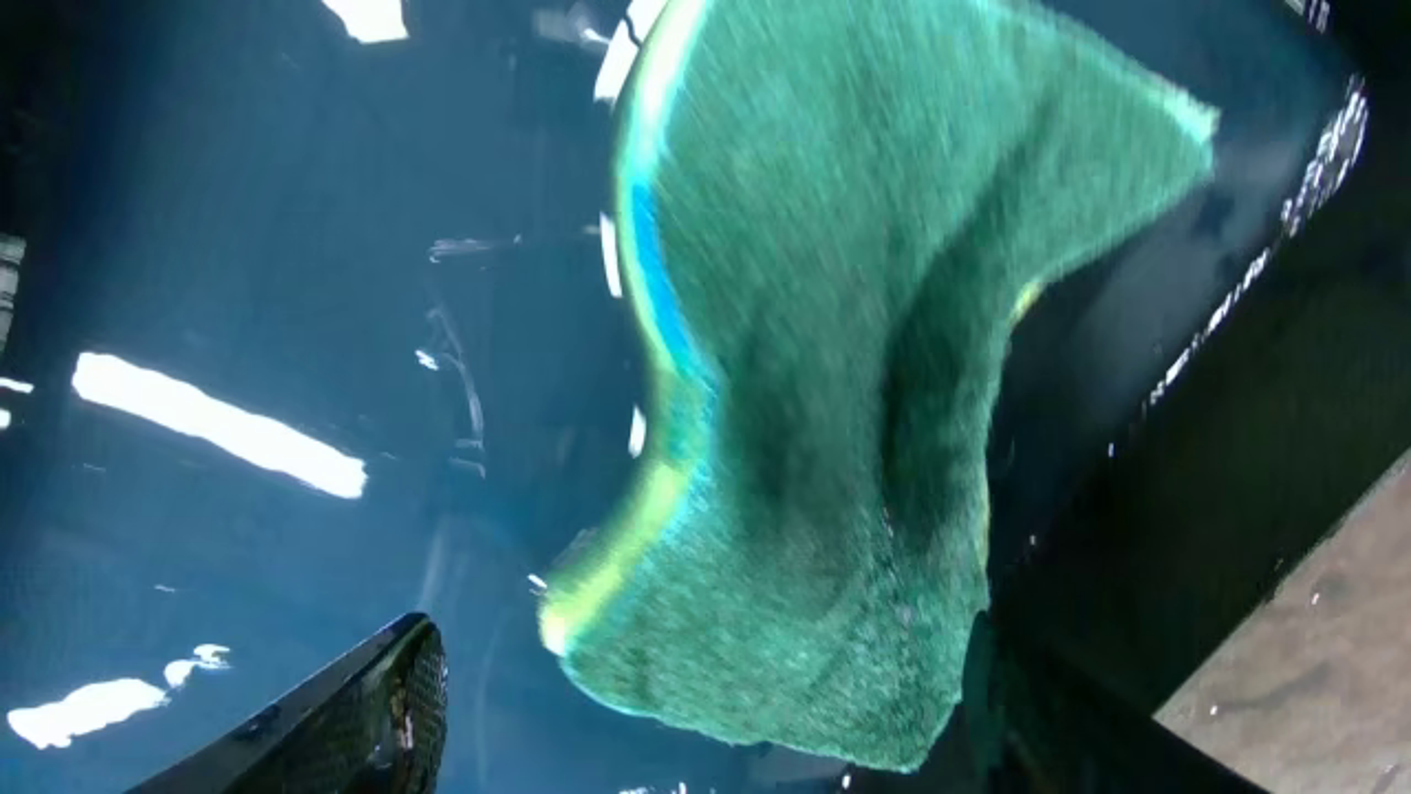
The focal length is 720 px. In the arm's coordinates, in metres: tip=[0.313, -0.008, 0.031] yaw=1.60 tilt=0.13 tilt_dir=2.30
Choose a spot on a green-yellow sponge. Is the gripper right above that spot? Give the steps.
Green-yellow sponge: pixel (858, 378)
Spot straight below the gripper: (690, 591)
Offset right in the picture: about 0.022 m
Offset up in the picture: about 0.034 m
Picture right, in the arm's axes = (cos(yaw), sin(yaw)) = (cos(1.60), sin(1.60)) = (-0.029, 1.000)
Picture up, in the arm's axes = (-sin(yaw), cos(yaw)) = (-1.000, -0.029)
Move = offset right * picture right + offset up * picture up = 0.022 * (-0.029, 1.000) + 0.034 * (-1.000, -0.029) = (-0.035, 0.021) m
Target = tip + move = (0.313, -0.008) + (-0.035, 0.021) = (0.278, 0.013) m
Distance to move = sqrt((-0.035)^2 + 0.021^2) = 0.041 m
Lined up (within 0.02 m)? 0.041 >= 0.02, so no
